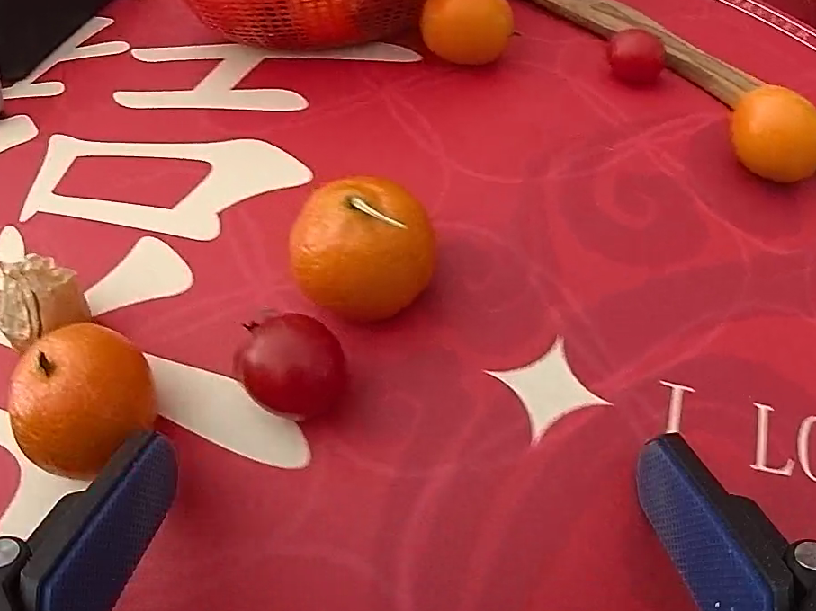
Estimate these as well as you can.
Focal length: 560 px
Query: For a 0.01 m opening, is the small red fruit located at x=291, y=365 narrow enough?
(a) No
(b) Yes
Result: a
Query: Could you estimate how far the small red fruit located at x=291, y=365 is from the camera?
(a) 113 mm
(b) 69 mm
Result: a
